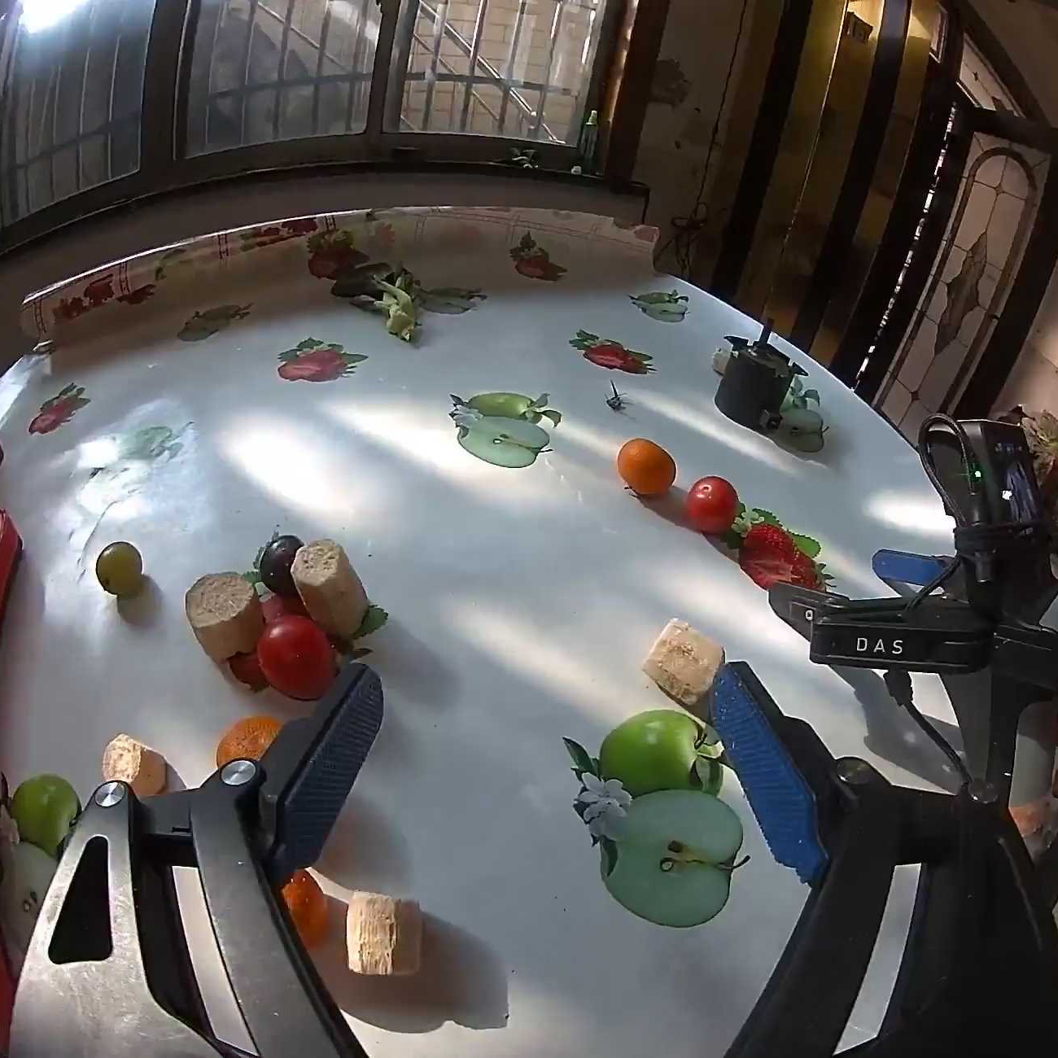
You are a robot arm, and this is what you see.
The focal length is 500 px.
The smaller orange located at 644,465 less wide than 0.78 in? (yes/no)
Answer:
No
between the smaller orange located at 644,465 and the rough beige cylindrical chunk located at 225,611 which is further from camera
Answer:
Of the smaller orange located at 644,465 and the rough beige cylindrical chunk located at 225,611, the more remote from the camera is the smaller orange.
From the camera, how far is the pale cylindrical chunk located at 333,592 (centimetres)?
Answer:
The z-distance from the camera to the pale cylindrical chunk located at 333,592 is 18.6 cm.
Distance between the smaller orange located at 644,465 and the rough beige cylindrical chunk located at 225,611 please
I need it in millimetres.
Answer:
distance from the smaller orange located at 644,465 to the rough beige cylindrical chunk located at 225,611 is roughly 230 mm
